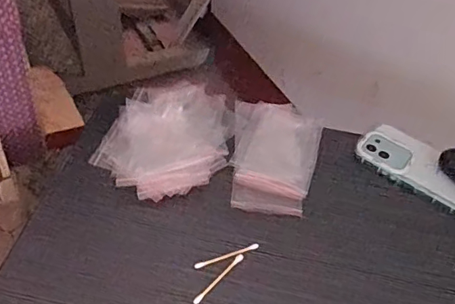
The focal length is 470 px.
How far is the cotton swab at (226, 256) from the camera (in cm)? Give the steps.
Edges: (193, 267), (259, 245)
Real size ≈ 7.0 cm
Apparent size = √((259 − 193)² + (267 − 245)²) = 70 px
Depth = focal length × real size ÷ apparent size = 470 × 7.0 ÷ 70 = 47.0 cm
